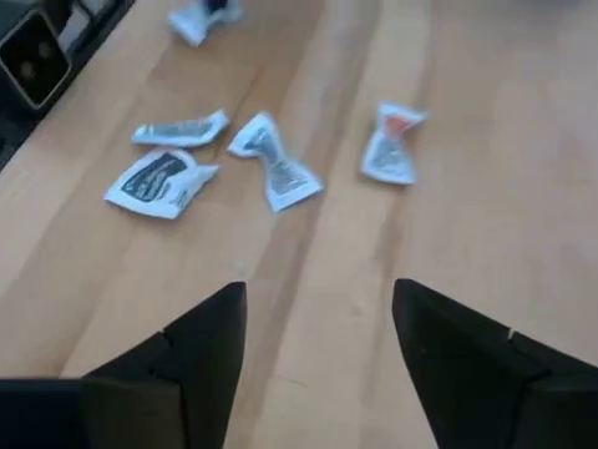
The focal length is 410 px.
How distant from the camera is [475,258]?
235 mm

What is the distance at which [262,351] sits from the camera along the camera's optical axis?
0.650 ft

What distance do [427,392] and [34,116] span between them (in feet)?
0.866

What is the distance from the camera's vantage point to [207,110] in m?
0.264

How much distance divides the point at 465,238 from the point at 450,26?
19.4cm

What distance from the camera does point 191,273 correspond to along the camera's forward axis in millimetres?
212

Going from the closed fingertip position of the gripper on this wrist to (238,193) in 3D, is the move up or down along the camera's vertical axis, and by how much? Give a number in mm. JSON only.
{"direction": "up", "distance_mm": 37}

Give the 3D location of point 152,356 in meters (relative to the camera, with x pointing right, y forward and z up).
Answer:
(-0.023, 0.063, -0.021)

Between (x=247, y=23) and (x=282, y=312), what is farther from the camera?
(x=247, y=23)

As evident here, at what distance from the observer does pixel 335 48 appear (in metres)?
0.305

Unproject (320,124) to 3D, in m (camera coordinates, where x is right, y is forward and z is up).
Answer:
(0.014, 0.269, 0.066)

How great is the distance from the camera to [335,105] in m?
0.278

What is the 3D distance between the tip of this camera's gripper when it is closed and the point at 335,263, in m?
0.115

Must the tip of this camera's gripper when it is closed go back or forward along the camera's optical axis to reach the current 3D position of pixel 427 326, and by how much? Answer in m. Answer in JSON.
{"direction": "back", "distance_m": 0.023}

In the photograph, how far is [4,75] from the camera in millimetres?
210

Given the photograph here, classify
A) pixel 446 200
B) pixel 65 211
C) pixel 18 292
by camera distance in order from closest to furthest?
pixel 18 292, pixel 65 211, pixel 446 200

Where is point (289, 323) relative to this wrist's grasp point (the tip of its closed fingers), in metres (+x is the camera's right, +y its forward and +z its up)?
(-0.010, 0.096, -0.032)

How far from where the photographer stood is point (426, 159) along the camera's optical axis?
26.5 centimetres

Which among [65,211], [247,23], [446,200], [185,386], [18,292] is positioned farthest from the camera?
[247,23]

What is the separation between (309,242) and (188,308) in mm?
74

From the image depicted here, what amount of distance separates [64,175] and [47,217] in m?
0.028

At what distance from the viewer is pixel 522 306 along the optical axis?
22.5 cm

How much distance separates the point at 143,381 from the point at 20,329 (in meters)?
0.178

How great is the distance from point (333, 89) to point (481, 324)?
0.236m

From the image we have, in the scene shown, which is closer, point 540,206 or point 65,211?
point 65,211

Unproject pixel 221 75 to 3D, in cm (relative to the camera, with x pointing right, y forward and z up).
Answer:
(-5.5, 28.0, 10.4)

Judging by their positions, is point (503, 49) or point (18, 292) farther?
point (503, 49)
